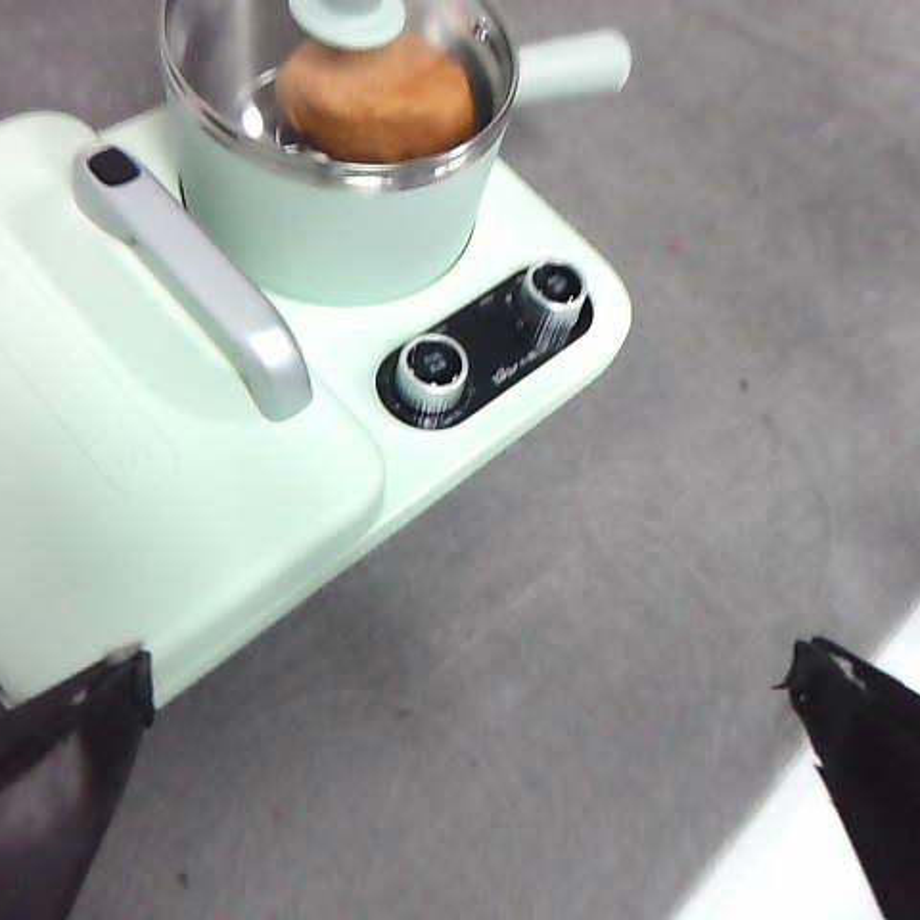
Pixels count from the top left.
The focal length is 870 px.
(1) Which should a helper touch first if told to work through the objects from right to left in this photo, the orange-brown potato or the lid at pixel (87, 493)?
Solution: the orange-brown potato
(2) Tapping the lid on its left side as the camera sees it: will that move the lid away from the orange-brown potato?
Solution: no
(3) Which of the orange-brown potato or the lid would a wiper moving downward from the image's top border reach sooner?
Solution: the orange-brown potato
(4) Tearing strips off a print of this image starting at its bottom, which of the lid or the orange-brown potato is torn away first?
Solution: the lid
